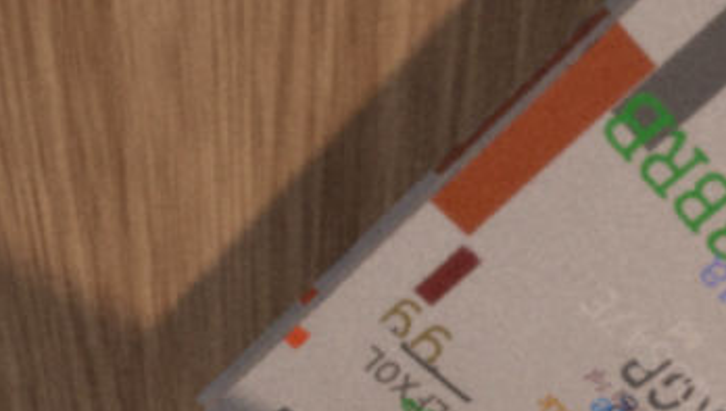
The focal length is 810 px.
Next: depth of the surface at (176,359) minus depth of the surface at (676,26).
0.044 m
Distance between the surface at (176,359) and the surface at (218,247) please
0.024 m
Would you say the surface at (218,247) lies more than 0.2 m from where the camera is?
No
